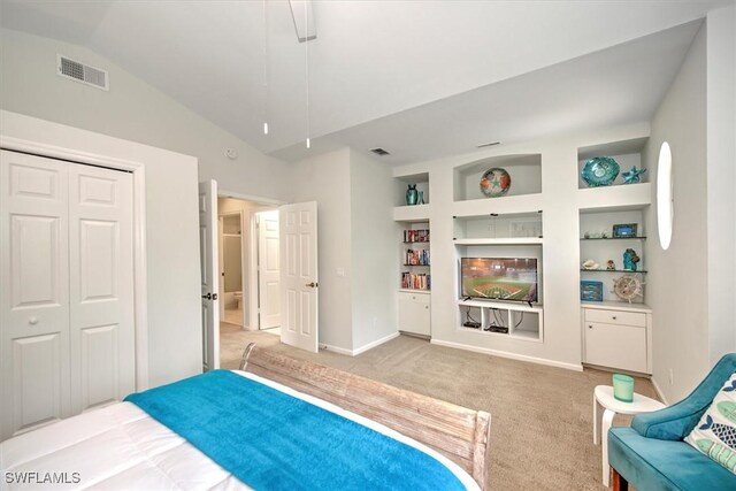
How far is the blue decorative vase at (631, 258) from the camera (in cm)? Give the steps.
Opposite edges: (631, 248), (631, 271)
Actual size ≈ 25.8 cm
Size in pixels = 271 - 248 = 23 px
Focal length ≈ 300 px
Distance = focal length × actual size / size in pixels = 300 × 25.8 / 23 = 336.5 cm
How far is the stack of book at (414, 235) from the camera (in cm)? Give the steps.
Opposite edges: (402, 236), (429, 235)
Actual size ≈ 41.8 cm
Size in pixels = √((429 - 402)² + (236 - 235)²) = 27 px
Distance = focal length × actual size / size in pixels = 300 × 41.8 / 27 = 464.4 cm
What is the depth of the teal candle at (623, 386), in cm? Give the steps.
Opposite edges: (623, 374), (623, 401)
Actual size ≈ 16.5 cm
Size in pixels = 401 - 374 = 27 px
Distance = focal length × actual size / size in pixels = 300 × 16.5 / 27 = 183.3 cm
